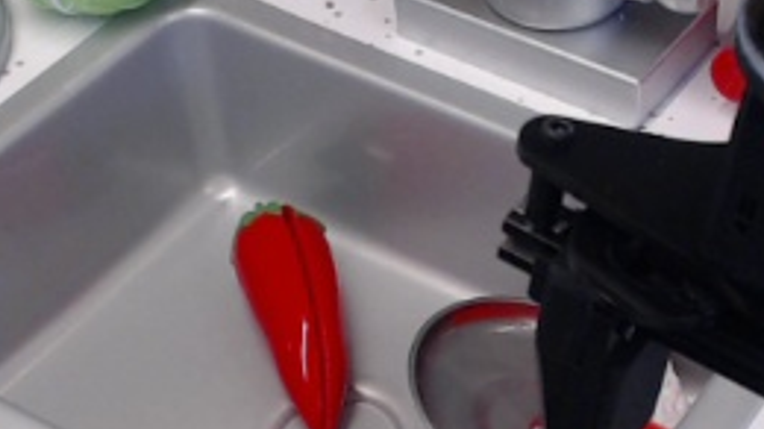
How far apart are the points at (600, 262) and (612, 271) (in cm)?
0.3
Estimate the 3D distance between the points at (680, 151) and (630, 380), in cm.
4.9
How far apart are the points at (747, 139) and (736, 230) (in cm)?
1.7
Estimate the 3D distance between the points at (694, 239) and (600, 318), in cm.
2.2
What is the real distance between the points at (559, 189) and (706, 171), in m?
0.025
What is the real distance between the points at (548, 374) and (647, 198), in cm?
4.0
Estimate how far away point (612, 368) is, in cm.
30.8
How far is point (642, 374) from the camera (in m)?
0.332
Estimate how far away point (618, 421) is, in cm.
33.3
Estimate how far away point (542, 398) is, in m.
0.313
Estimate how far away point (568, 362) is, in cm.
30.4
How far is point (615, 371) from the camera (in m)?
0.311
